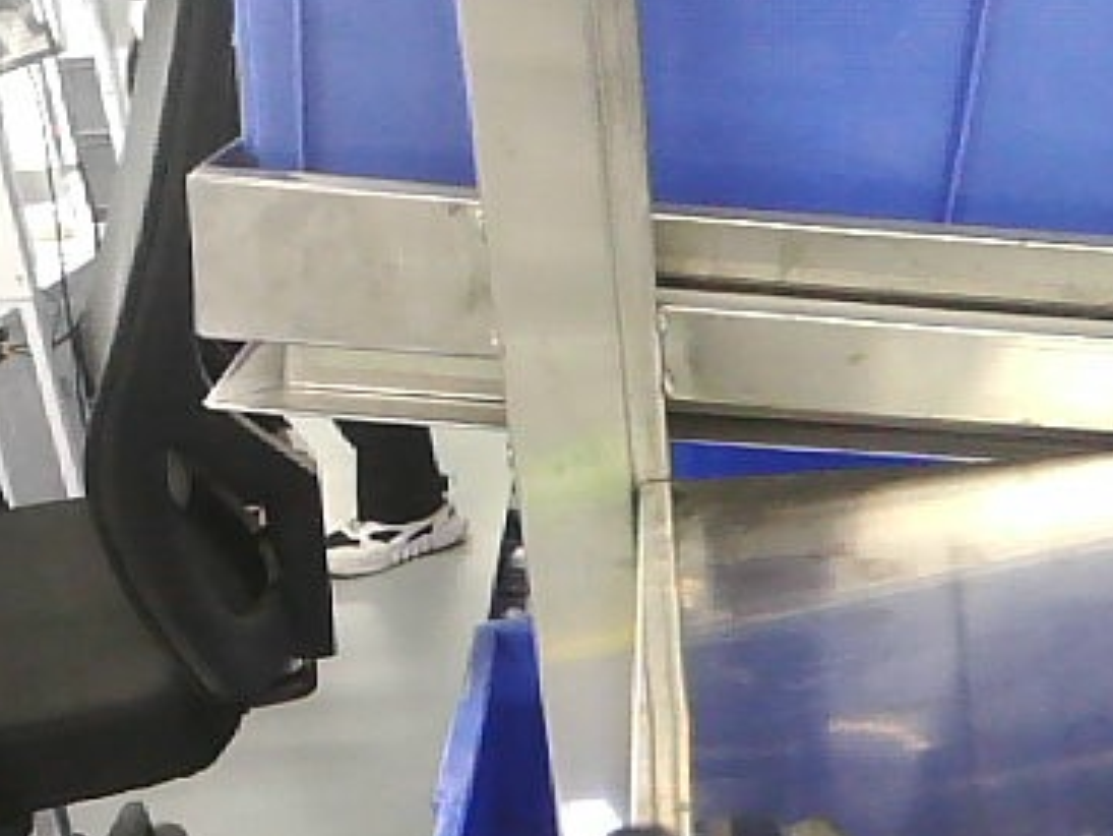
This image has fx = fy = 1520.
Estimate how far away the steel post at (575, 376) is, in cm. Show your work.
Physical size ≈ 6.1 cm
Opposite edges: (506, 383), (661, 369)
Apparent size = √((661 − 506)² + (383 − 369)²) = 156 px
Depth = focal length × physical size ÷ apparent size = 1520 × 6.1 ÷ 156 = 59.4 cm
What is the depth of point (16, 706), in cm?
105.6
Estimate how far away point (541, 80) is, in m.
0.544
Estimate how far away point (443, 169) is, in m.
0.649
